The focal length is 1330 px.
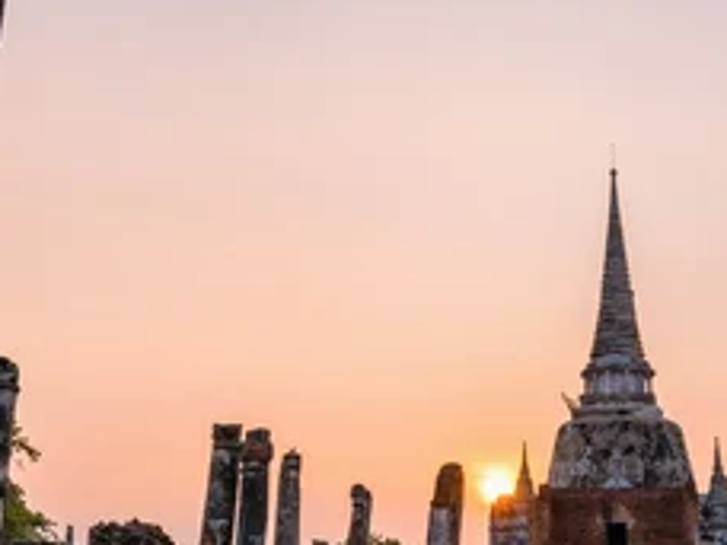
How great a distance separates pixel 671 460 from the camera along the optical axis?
3705cm

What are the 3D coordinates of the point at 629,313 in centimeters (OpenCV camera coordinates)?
(868, 136, 4256)

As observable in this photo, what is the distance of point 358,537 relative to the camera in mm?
31749

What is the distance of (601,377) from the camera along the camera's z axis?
40.9 meters

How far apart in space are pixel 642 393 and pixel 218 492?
1933 cm

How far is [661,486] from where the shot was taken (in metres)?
36.3

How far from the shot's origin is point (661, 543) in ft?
116

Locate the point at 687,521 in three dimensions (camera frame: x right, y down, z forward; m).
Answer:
(8.85, 6.80, 35.50)

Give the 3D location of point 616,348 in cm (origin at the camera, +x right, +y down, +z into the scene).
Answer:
(808, 244, 4166)

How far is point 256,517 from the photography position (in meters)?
25.8

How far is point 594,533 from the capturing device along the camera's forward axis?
117ft

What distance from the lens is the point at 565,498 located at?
36.3m

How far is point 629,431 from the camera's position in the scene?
3804 cm
